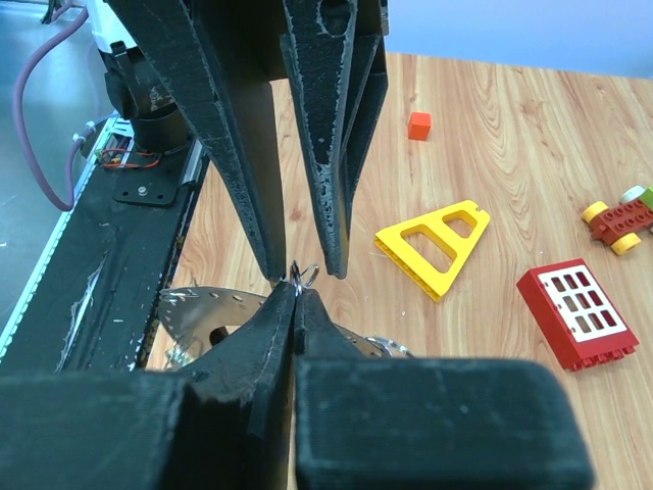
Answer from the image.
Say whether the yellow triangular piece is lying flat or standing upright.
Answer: Lying flat
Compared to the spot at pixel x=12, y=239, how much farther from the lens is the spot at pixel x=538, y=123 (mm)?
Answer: 175
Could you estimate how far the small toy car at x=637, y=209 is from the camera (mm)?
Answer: 507
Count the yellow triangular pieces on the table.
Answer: There is one yellow triangular piece.
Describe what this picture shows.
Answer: Black gripper fingers hold a shiny perforated metal object above a wood-grain table with a few colourful toy blocks and a small wheeled toy on it.
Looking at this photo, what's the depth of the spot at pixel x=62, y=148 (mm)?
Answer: 528
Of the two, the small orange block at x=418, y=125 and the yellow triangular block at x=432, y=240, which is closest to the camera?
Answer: yellow triangular block
